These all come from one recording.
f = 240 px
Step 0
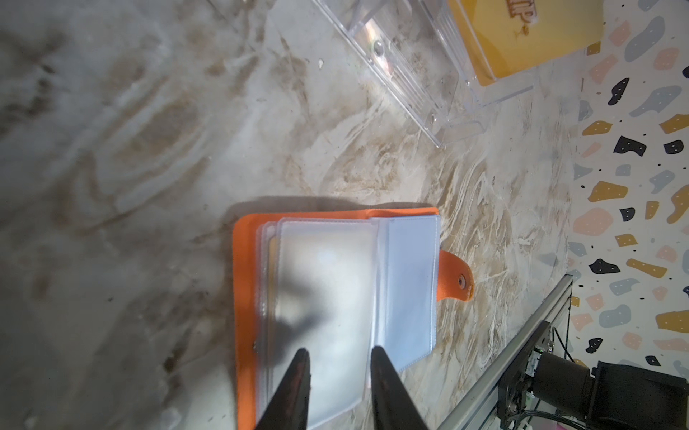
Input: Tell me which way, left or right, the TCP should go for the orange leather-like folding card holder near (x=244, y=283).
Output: left
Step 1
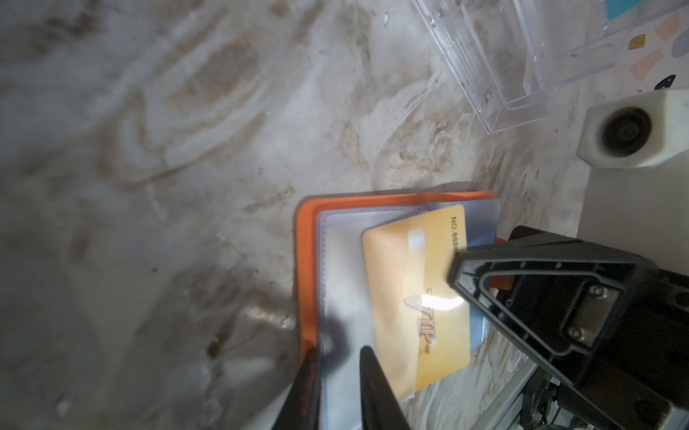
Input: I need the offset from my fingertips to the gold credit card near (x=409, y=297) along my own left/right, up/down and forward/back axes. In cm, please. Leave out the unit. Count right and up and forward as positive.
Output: [3.4, 0.9, 2.6]
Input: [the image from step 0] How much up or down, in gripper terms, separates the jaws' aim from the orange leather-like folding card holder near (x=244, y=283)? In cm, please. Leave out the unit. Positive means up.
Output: 2.6
